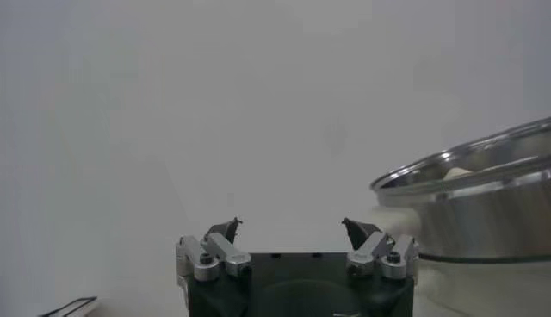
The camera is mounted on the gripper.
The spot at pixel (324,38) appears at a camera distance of 62.1 centimetres.
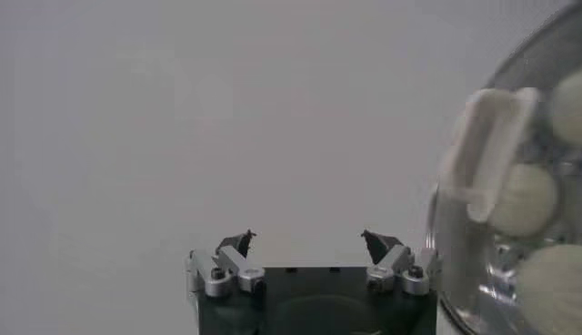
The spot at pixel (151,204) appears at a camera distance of 50.4 centimetres.
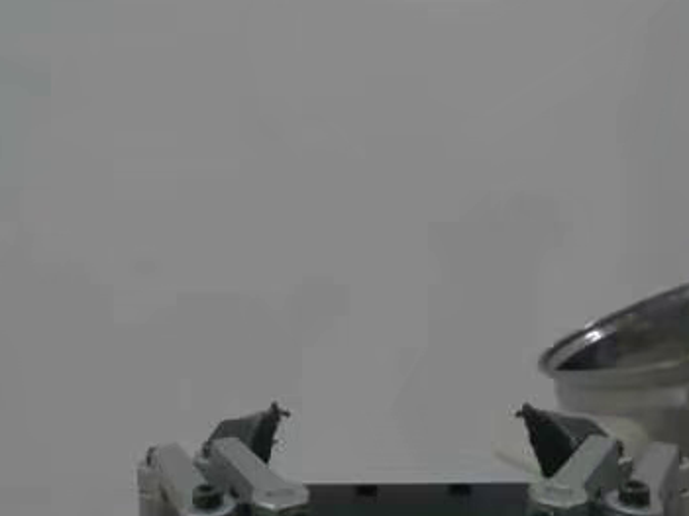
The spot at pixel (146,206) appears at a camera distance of 59.7 centimetres.
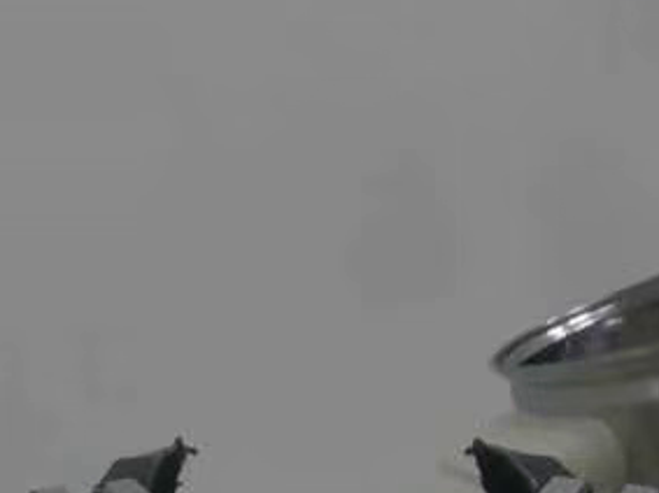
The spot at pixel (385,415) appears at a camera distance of 61.9 centimetres.
